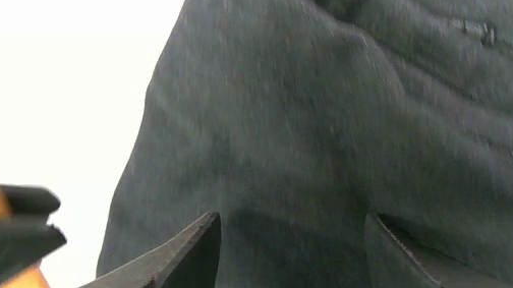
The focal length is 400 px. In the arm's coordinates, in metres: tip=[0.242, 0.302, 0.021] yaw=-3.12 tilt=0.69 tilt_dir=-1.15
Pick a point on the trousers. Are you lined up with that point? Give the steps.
Trousers: at (375, 99)
Where the gripper would land if it went straight down: (295, 220)
Gap right in the picture: about 0.028 m
Gap up in the picture: about 0.046 m
Picture right, in the arm's axes = (cos(yaw), sin(yaw)) = (cos(-3.12), sin(-3.12)) = (-1.000, -0.022)
Picture up, in the arm's axes = (-sin(yaw), cos(yaw)) = (0.022, -1.000)
Move = gap right * picture right + gap up * picture up = 0.028 * (-1.000, -0.022) + 0.046 * (0.022, -1.000) = (-0.027, -0.047) m
New position = tip + move = (0.242, 0.302) + (-0.027, -0.047) = (0.215, 0.255) m
Length of the move = sqrt((-0.027)^2 + (-0.047)^2) = 0.054 m
Lined up (within 0.02 m)? 0.054 >= 0.02, so no
